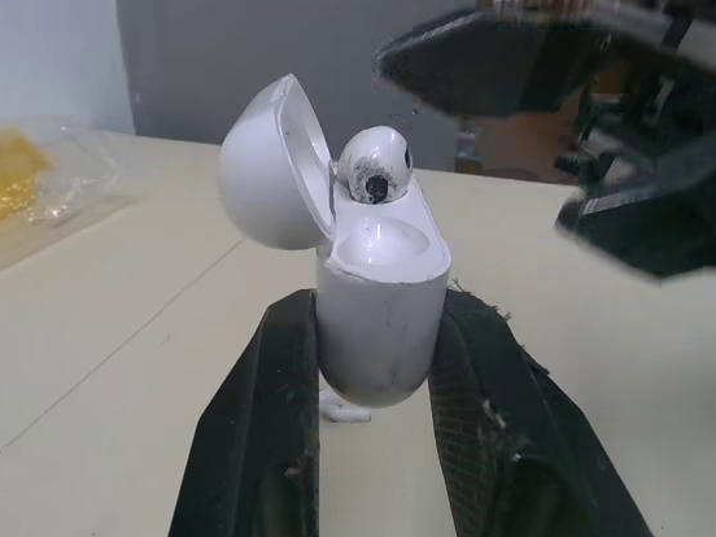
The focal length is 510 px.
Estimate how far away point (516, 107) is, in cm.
13.6
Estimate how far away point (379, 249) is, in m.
0.077
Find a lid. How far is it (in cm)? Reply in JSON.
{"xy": [275, 162], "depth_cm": 7.1}
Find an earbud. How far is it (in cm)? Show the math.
Location: (376, 161)
Edge pixels: (374, 127), (374, 202)
Size in pixels = 202 - 127 = 75 px
True size ≈ 1.3 cm
Distance = focal length · true size / size in pixels = 510 · 1.3 / 75 = 8.8 cm
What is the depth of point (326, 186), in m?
0.084
